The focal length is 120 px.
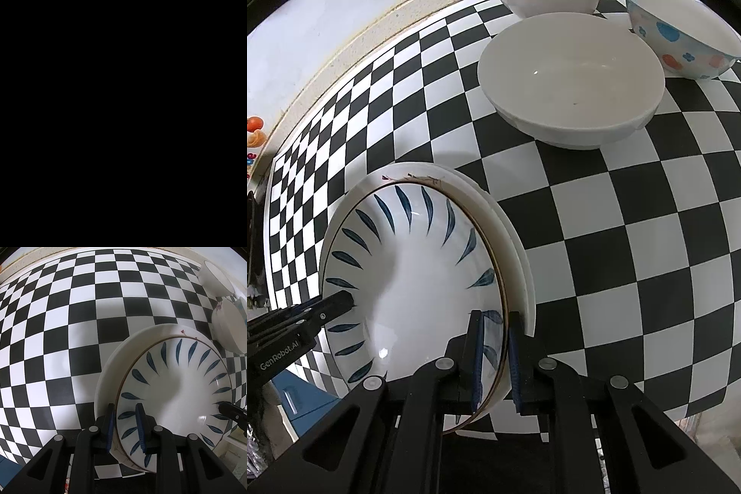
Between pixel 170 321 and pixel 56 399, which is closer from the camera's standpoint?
pixel 56 399

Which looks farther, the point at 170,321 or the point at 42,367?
the point at 170,321

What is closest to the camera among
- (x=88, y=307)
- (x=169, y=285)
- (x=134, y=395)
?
(x=134, y=395)

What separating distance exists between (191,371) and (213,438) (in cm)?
13.8

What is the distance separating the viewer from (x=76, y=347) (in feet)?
0.51

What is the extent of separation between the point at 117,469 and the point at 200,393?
196mm

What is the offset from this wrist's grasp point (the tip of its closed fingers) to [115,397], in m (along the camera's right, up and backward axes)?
(-0.010, 0.012, 0.009)

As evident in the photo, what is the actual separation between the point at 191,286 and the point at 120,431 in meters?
0.32

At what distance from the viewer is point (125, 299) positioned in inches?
6.55

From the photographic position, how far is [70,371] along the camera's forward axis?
0.15 metres

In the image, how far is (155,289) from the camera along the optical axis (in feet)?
0.57

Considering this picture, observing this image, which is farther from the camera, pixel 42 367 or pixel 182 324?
pixel 182 324

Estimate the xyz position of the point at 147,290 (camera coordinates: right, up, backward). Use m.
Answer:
(0.043, 0.147, -0.172)

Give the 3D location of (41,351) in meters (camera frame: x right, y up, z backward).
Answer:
(-0.128, 0.031, -0.148)

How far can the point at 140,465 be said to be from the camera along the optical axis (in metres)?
0.11

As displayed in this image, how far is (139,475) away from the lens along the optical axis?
15.6cm

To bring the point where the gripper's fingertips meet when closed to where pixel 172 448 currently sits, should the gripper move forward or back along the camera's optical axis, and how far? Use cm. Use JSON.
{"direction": "back", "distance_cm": 7.6}

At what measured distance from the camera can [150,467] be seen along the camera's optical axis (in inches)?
4.29

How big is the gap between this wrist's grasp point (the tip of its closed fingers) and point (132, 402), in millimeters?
11

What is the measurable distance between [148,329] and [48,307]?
17.4 cm

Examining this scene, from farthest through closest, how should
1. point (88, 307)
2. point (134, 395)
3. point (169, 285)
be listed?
point (169, 285)
point (88, 307)
point (134, 395)

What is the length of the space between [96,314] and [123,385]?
0.381 ft

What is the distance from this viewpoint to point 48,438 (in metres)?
0.14

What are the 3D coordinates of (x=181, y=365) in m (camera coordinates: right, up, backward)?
(0.081, 0.008, -0.150)

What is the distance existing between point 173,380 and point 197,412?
0.07 m

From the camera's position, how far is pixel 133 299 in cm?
16.8

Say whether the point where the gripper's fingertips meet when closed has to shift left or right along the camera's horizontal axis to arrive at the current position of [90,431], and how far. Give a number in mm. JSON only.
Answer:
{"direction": "left", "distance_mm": 25}
